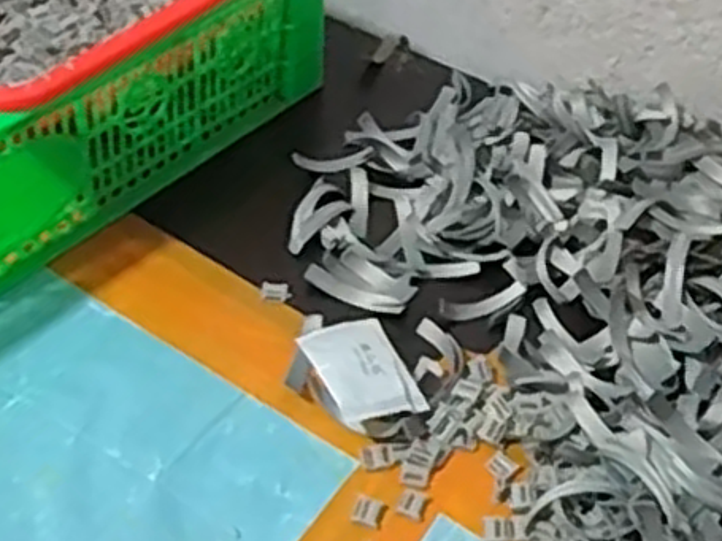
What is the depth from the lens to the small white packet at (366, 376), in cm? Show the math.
Edge pixels: (310, 330), (372, 431)
Real span across the view ≈ 5.6 cm
Apparent span = √((372 − 310)² + (431 − 330)²) = 119 px
Focal length ≈ 1020 px
Depth = focal length × real span / apparent span = 1020 × 5.6 / 119 = 48.0 cm
